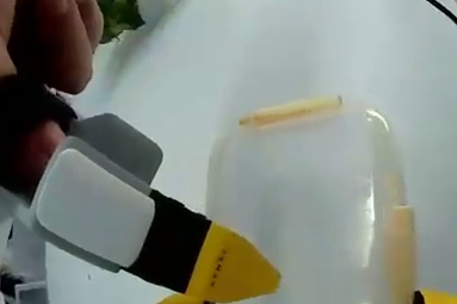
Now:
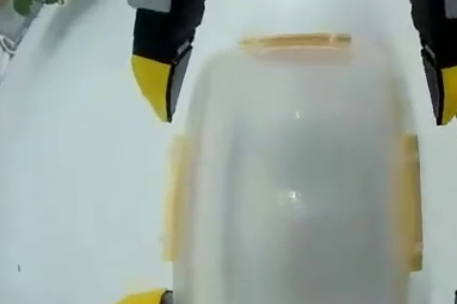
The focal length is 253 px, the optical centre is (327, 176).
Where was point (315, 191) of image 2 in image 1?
[322, 246]
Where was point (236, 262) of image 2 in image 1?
[253, 302]
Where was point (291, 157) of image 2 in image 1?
[301, 212]
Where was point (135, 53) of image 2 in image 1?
moved
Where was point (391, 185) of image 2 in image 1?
[399, 242]
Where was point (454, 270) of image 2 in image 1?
out of view
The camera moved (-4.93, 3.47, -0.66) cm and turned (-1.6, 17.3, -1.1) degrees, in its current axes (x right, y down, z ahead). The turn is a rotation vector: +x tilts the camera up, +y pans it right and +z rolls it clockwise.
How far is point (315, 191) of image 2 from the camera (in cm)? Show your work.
Match in image 1: (322, 246)
Lens distortion: small
Without the rotation = (322, 246) rotated by (1.6, -17.3, 1.1) degrees = (242, 241)
Disparity in x = 242 - 315 = -73 px
Pixels from centre = 242 - 327 = -85 px
Depth = (focal length * move right - pixels from centre * move ahead) / disparity = (253 * (-4.93) - (-85) * (-0.66)) / (-73) = (-1247.29 - 56.1) / (-73) = -1303.39 / (-73) = 17.9 cm
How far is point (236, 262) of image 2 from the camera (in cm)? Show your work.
Match in image 1: (253, 302)
Lens distortion: too large to triangulate
Estimated depth ~ 16.4 cm
